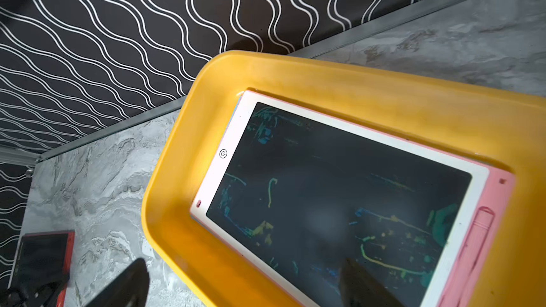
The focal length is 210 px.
The writing tablet located at (329, 201) lies ahead of the gripper tips, along the gripper axis, by 12.3 centimeters.
From the hand's current position, the writing tablet located at (329, 201) is to the right.
